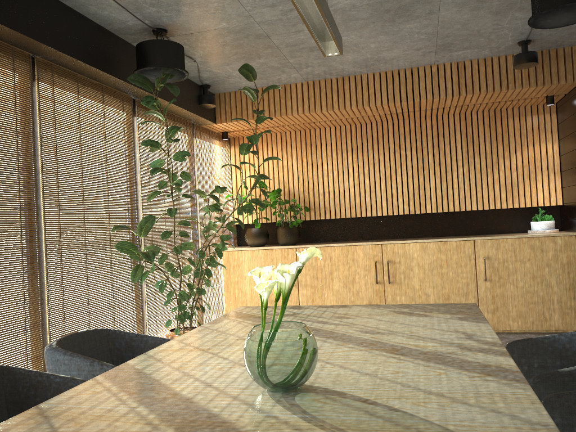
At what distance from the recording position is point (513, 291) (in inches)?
257

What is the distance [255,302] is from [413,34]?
4.29 meters

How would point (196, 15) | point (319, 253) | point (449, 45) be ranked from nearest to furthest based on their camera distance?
1. point (319, 253)
2. point (196, 15)
3. point (449, 45)

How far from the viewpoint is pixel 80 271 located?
14.6ft

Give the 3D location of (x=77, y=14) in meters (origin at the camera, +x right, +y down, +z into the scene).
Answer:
(-1.80, -1.72, 4.26)

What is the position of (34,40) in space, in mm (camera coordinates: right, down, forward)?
(-1911, -1322, 3753)

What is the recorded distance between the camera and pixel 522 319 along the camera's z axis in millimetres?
6501

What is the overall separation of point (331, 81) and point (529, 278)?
3.66 metres

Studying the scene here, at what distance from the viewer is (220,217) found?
20.0 feet

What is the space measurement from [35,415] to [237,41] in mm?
4209

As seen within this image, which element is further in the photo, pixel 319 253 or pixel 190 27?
pixel 190 27

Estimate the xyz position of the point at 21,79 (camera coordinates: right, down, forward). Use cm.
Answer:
(-210, -107, 392)

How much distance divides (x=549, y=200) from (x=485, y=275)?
1536mm

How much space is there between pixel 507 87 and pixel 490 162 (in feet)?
4.35

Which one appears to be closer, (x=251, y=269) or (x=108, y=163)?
(x=108, y=163)

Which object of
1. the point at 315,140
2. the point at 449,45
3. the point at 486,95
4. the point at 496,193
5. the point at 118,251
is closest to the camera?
the point at 118,251

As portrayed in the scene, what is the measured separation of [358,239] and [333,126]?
71.2 inches

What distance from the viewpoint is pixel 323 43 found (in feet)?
12.0

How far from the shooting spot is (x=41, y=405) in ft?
6.28

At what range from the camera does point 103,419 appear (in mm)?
1725

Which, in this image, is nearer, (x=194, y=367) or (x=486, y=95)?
(x=194, y=367)

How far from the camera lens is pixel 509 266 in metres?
6.55

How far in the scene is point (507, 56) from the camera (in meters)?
6.08
